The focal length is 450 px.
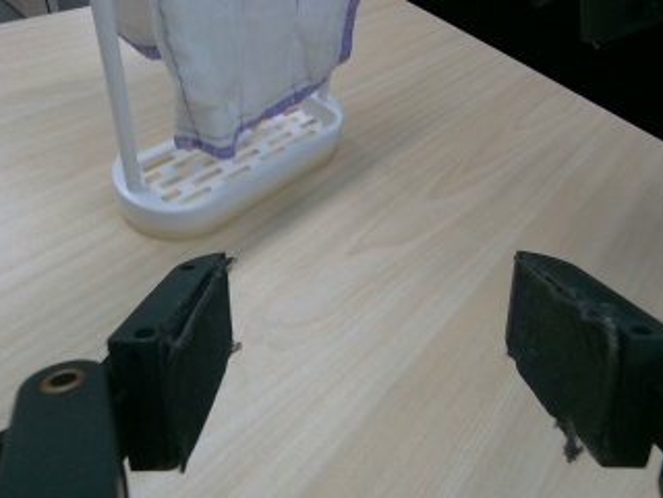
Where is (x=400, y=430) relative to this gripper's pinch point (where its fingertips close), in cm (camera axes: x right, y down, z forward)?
(2.2, 7.9, 9.9)

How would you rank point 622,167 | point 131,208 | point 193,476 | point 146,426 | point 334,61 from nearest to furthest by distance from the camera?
point 146,426 < point 193,476 < point 131,208 < point 334,61 < point 622,167

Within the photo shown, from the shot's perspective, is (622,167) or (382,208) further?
(622,167)

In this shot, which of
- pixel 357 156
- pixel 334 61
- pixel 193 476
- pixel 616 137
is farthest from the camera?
pixel 616 137

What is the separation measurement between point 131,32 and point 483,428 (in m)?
0.260

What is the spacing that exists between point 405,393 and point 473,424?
3.7 cm

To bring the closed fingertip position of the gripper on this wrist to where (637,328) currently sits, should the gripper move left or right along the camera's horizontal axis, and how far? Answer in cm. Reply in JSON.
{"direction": "right", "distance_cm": 3.5}

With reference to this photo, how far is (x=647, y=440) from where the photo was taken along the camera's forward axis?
0.221ft

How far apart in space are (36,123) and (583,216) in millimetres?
395

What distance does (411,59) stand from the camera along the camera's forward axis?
451mm

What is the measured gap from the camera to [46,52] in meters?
0.344

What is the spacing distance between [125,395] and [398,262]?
0.226 m

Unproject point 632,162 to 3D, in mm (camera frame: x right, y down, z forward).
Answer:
(277, -79, 407)

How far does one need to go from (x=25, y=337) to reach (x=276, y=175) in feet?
0.516

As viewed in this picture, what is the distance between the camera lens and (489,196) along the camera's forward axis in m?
0.337

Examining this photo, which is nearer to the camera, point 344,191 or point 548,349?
point 548,349

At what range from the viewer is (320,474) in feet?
0.638

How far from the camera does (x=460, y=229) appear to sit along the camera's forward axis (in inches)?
12.13

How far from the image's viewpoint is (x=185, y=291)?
0.079 metres

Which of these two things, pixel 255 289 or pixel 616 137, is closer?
pixel 255 289

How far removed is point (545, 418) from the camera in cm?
23.2

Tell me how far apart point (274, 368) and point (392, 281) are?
3.51 inches

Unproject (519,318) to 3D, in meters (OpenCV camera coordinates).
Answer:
(0.038, 0.014, 0.091)

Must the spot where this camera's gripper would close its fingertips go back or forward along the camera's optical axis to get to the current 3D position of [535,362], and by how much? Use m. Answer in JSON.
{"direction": "back", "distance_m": 0.028}

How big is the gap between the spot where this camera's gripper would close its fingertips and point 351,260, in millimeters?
159

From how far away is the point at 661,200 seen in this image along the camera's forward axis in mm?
378

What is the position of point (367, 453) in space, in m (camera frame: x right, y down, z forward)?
(0.017, 0.093, 0.204)
